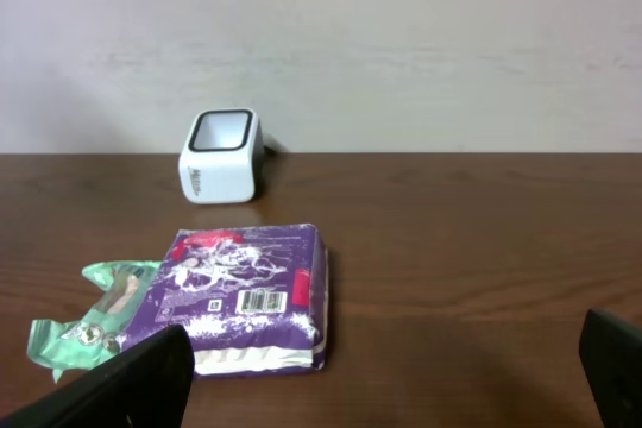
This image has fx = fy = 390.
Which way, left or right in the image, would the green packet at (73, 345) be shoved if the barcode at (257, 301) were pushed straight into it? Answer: left
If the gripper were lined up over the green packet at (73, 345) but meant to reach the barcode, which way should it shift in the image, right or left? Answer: right
